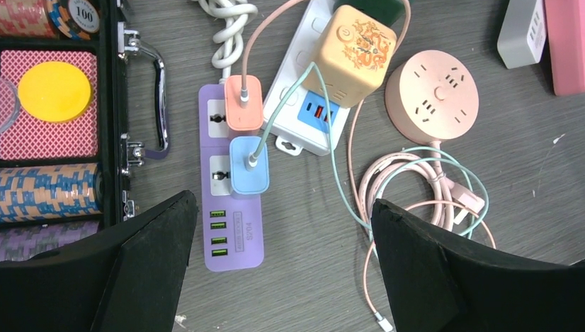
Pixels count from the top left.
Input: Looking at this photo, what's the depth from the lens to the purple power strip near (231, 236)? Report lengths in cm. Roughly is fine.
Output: From the look of it, the purple power strip near (231, 236) is 25 cm from the camera.
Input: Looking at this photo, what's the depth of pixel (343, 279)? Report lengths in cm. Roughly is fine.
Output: From the look of it, pixel (343, 279) is 30 cm from the camera.
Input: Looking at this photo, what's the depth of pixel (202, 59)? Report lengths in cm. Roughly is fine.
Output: From the look of it, pixel (202, 59) is 30 cm from the camera.
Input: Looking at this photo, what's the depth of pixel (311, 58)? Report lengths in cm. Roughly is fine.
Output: From the look of it, pixel (311, 58) is 25 cm from the camera.
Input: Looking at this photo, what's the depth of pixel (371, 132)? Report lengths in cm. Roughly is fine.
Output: From the look of it, pixel (371, 132) is 33 cm from the camera.
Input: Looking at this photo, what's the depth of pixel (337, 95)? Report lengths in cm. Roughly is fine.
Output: From the look of it, pixel (337, 95) is 27 cm from the camera.
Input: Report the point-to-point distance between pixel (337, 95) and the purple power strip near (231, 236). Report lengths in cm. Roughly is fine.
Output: Taking depth into account, pixel (337, 95) and the purple power strip near (231, 236) are 15 cm apart.
